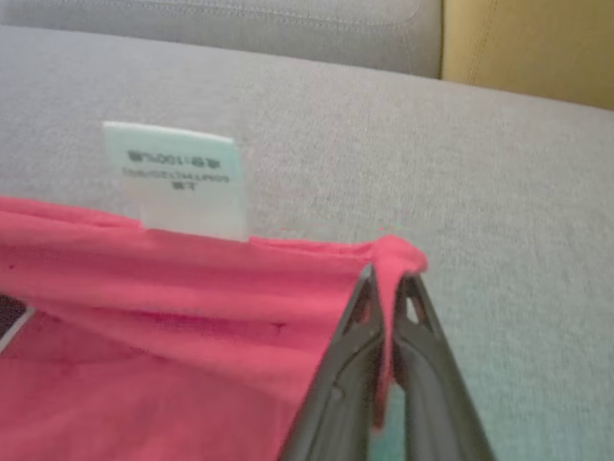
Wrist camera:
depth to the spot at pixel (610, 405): 0.14 meters
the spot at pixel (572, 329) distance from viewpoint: 0.16 meters
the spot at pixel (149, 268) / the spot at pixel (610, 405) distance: 0.19 meters
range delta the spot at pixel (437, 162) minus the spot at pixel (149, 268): 0.08 meters
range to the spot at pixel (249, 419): 0.13 meters
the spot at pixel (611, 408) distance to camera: 0.14 meters
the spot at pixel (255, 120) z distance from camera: 0.26 meters
